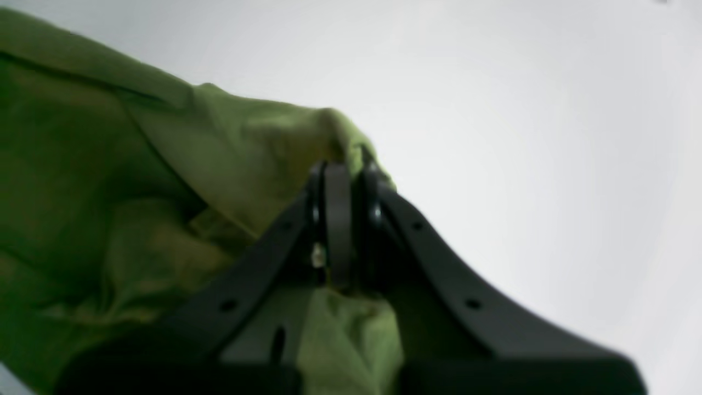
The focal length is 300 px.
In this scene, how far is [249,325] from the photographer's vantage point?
0.186 ft

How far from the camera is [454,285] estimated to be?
63 mm

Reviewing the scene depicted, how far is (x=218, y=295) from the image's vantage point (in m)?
0.061

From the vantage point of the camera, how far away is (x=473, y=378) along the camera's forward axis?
0.039 metres

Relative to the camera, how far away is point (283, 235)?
0.080m

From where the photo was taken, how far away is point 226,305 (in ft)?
0.197
